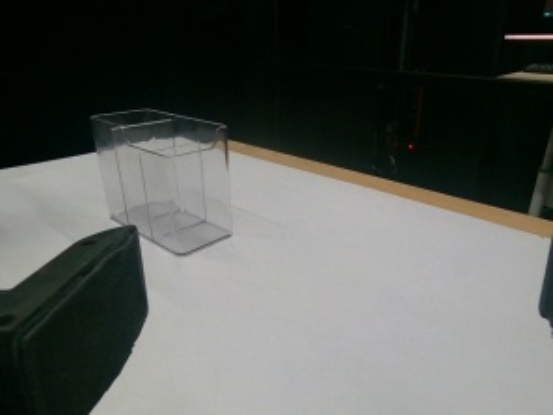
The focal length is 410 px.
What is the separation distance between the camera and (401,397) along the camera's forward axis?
0.673 ft

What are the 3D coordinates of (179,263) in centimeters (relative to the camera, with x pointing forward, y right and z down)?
(33.5, -7.8, 4.5)

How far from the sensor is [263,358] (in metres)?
0.234

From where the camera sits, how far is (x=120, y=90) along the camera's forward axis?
1293mm

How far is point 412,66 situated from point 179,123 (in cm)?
187.9

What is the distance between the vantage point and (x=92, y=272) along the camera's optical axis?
0.221 ft

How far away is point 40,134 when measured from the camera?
3.799ft

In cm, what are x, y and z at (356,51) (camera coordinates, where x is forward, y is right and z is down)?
(156.7, 31.5, -61.2)

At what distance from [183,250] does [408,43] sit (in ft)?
6.365

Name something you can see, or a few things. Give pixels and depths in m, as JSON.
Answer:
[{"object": "organizer", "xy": [164, 177], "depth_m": 0.319}]

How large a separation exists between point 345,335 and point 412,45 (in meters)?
2.009

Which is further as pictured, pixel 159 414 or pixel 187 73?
pixel 187 73

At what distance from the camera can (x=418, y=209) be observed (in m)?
0.436

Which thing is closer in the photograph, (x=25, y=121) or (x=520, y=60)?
(x=25, y=121)

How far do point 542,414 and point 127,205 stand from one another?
345 mm

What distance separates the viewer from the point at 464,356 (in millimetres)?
231

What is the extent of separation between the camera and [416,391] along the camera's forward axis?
0.207 metres

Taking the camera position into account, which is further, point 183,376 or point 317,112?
point 317,112
